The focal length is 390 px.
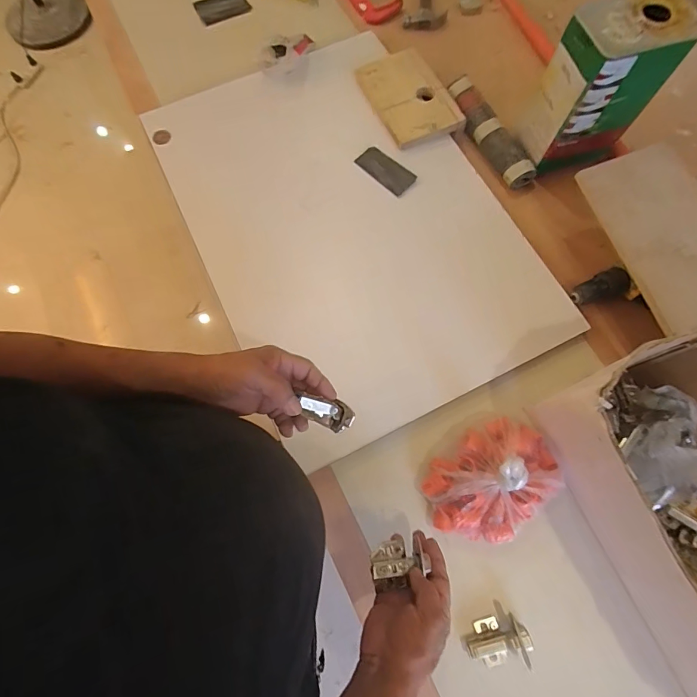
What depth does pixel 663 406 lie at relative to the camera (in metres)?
0.55

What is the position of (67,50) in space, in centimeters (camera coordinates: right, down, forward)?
(-126.4, -133.9, 175.6)

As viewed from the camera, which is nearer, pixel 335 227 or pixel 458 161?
pixel 458 161

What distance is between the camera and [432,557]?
468mm

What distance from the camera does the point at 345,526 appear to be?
54.6 centimetres

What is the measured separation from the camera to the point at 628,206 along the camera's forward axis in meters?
0.60

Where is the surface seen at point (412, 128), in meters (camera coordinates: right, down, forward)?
(0.120, -0.411, 0.729)

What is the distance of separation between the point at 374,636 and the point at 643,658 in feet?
1.33

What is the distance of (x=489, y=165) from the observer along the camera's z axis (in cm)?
73.8

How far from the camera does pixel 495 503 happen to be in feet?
1.71

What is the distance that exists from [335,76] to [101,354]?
0.70 m

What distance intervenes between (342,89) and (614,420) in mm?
746

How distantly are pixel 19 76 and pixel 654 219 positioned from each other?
8.554ft

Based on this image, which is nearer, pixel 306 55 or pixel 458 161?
pixel 458 161

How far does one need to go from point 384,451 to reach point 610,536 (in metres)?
0.31

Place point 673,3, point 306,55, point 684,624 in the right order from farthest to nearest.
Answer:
point 306,55, point 673,3, point 684,624

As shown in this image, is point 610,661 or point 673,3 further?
point 673,3

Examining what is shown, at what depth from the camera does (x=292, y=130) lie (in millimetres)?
788

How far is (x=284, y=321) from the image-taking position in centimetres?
81.0

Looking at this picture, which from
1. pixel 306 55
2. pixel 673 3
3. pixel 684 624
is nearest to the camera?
pixel 684 624

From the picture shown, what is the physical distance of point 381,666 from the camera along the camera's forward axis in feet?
1.23

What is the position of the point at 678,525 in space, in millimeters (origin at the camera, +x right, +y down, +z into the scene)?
(454, 243, 538)

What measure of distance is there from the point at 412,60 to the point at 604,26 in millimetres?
342
